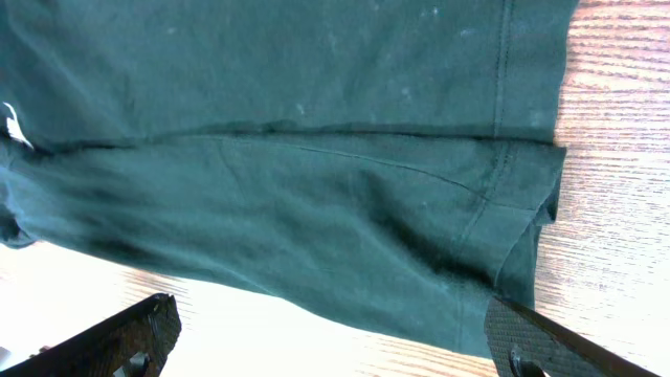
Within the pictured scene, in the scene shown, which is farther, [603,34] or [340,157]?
[340,157]

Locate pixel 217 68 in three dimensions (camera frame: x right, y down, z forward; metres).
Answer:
(-0.069, -0.071, 0.203)

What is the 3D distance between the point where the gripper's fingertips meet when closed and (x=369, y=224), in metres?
0.105

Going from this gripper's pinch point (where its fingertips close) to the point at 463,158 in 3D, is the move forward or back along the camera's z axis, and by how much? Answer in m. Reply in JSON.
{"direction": "forward", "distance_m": 0.068}

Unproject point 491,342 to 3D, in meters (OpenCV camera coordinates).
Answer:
(0.044, 0.043, 0.093)

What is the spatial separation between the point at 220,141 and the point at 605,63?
0.201 metres

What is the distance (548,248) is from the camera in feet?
0.529

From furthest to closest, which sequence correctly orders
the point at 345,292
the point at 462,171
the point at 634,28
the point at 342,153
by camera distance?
the point at 345,292 > the point at 342,153 > the point at 462,171 > the point at 634,28

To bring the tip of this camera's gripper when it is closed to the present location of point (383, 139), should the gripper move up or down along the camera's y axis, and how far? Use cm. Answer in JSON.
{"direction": "up", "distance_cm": 5.9}

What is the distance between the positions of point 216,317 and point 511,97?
0.908 feet

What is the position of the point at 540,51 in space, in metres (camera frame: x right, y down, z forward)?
(0.084, -0.055, 0.136)

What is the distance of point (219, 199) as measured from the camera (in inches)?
9.50

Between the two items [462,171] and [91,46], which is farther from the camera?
[91,46]

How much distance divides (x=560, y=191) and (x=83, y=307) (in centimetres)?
48.9

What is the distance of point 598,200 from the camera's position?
146 millimetres

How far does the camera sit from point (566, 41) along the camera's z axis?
0.132 m

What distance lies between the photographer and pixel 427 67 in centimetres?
15.6

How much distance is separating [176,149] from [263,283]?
0.115m

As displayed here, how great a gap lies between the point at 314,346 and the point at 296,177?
5.29 inches

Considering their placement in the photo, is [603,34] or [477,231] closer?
[603,34]

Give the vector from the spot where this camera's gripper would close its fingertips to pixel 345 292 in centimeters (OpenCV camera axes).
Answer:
(0.9, 3.4, 12.8)

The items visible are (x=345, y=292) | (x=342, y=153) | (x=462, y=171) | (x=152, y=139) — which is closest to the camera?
(x=462, y=171)

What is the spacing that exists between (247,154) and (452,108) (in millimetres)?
126

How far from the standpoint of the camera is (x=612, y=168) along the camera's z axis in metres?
0.140

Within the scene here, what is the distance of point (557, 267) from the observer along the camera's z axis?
16.2cm

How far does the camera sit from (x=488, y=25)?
0.141 meters

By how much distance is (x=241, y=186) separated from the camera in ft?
0.749
